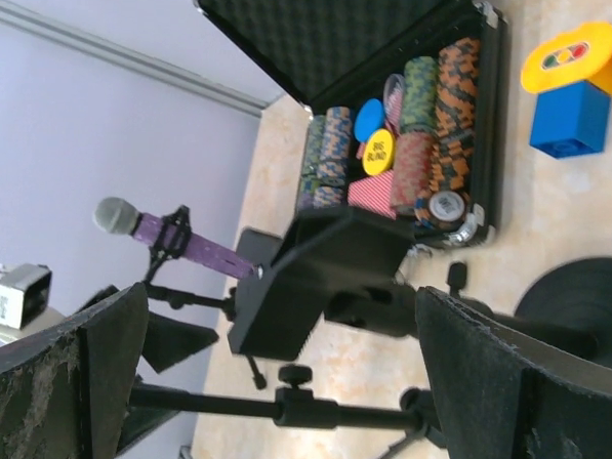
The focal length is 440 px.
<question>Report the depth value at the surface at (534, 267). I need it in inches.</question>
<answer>12.4 inches.</answer>
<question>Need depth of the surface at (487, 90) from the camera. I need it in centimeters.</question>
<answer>35.6 centimeters.</answer>
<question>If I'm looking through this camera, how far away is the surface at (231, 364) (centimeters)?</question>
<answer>75.8 centimeters.</answer>
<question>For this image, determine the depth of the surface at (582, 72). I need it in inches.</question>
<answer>11.1 inches.</answer>
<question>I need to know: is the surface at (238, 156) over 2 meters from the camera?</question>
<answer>No.</answer>
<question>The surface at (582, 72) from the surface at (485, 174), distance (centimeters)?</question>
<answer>9.1 centimeters.</answer>
